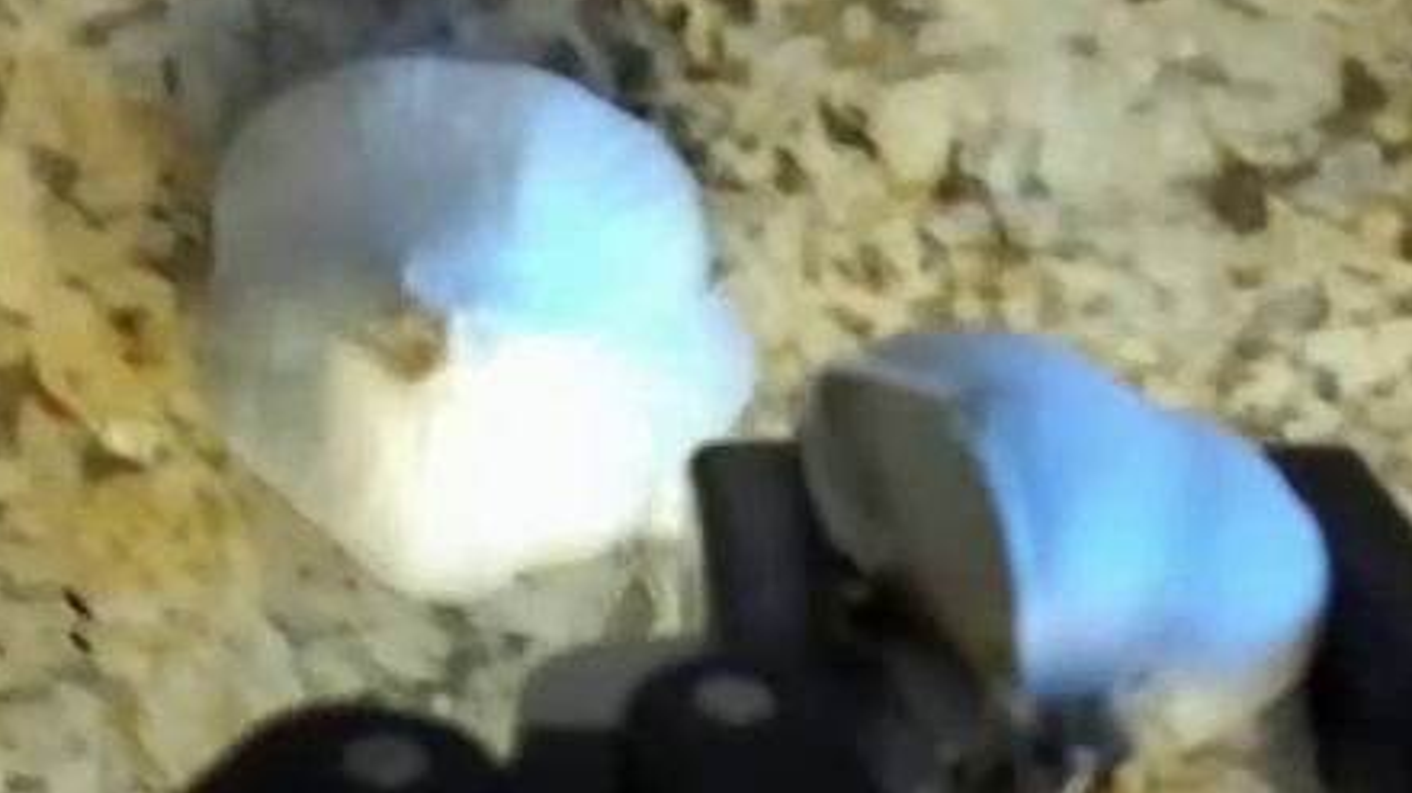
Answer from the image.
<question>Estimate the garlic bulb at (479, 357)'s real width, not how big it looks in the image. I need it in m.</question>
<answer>About 0.059 metres.</answer>
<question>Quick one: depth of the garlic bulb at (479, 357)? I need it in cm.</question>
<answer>About 23.8 centimetres.</answer>
